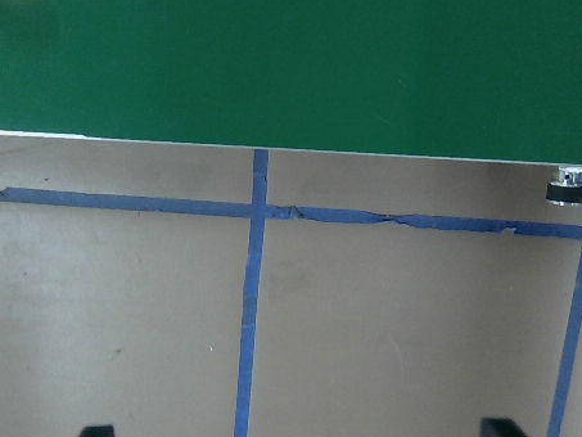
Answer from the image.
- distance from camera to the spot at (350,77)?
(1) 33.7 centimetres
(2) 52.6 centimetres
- 1
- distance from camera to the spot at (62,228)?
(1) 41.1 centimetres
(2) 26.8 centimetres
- 1
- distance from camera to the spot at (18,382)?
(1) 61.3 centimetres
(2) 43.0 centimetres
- 2
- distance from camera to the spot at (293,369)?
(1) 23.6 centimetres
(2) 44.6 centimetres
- 2
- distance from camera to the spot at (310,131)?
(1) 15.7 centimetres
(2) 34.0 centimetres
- 2
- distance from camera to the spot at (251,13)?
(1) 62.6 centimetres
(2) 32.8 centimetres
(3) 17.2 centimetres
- 2
